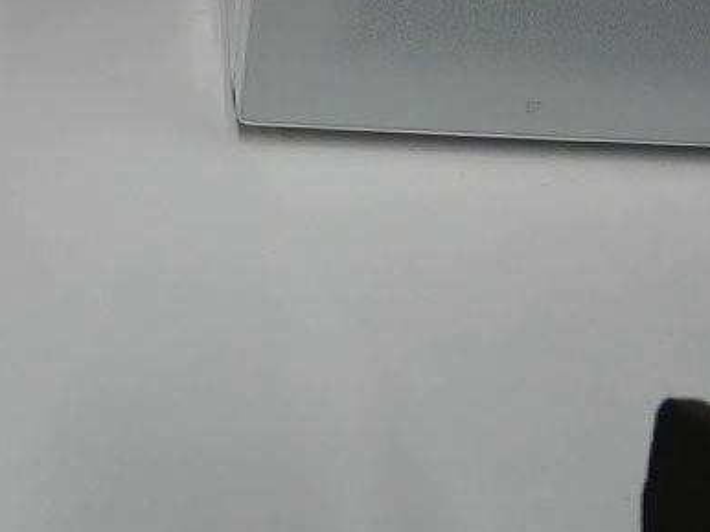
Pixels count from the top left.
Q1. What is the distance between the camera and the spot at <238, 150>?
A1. 0.54 m

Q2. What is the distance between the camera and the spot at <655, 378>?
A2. 0.48 m

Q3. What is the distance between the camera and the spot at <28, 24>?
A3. 0.58 m

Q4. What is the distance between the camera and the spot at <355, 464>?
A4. 0.41 m

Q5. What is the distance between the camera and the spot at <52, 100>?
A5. 0.54 m

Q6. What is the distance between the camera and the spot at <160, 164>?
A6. 0.52 m

